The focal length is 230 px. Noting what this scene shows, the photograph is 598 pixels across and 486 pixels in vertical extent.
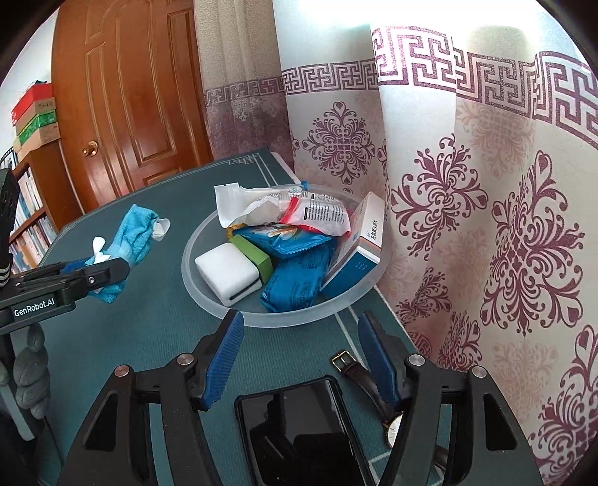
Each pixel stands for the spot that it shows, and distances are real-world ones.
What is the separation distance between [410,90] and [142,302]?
33.5cm

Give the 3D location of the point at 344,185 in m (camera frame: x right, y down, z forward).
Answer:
(0.080, -0.123, 0.400)

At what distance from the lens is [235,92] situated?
0.472 meters

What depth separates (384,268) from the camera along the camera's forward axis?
18.7 cm

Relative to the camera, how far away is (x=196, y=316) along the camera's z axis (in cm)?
20.9

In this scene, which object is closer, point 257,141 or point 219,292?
point 219,292

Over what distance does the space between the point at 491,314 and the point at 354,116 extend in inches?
12.79

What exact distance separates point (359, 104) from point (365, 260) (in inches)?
10.51

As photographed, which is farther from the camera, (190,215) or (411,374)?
(190,215)

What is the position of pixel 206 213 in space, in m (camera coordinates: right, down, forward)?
(-0.158, -0.067, 0.363)

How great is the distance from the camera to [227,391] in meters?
0.152

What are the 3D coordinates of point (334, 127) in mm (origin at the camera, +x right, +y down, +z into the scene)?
(57, -207, 335)

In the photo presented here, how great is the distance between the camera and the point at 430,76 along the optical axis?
10.2 centimetres

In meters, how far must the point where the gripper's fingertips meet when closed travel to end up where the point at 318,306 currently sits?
0.036

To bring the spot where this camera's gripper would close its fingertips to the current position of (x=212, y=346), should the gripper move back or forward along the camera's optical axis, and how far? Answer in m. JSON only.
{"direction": "back", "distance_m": 0.047}

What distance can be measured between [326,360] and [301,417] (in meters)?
0.052

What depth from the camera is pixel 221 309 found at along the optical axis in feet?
0.560

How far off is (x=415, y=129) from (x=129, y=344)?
0.327 m

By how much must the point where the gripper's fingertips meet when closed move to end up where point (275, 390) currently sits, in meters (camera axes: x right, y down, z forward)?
(-0.019, 0.062, 0.015)

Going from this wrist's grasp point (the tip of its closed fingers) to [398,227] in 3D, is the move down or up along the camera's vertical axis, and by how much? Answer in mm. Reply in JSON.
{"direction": "up", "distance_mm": 58}

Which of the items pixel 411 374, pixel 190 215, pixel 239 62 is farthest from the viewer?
pixel 239 62

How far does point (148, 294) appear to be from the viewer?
23.6 cm

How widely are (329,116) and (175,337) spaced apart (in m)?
0.373

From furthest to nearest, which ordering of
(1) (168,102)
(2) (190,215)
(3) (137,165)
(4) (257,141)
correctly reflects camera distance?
1. (3) (137,165)
2. (1) (168,102)
3. (4) (257,141)
4. (2) (190,215)

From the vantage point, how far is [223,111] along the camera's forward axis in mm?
504

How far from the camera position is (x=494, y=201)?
6.03 inches

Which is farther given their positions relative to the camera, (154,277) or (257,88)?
(257,88)
